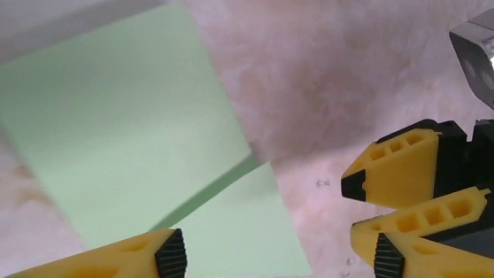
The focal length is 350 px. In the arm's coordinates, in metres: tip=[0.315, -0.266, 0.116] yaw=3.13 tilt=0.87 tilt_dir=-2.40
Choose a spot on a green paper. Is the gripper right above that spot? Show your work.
Green paper: at (241, 235)
Where the gripper would land: (141, 204)
Offset right in the image ≈ 0.061 m
Offset up in the image ≈ -0.023 m
Image right, in the arm's axes = (cos(yaw), sin(yaw)) = (cos(3.13), sin(3.13)) = (-1.000, 0.012)
Image up, in the arm's axes = (-sin(yaw), cos(yaw)) = (-0.012, -1.000)
Move = offset right × image right + offset up × image up = 0.061 × (-1.000, 0.012) + (-0.023) × (-0.012, -1.000) = (-0.061, 0.024) m
Goal = tip + move = (0.315, -0.266) + (-0.061, 0.024) = (0.254, -0.242) m
Distance to move = √((-0.061)² + 0.024²) = 0.066 m
Lined up (within 0.02 m)? 0.066 ≥ 0.02, so no
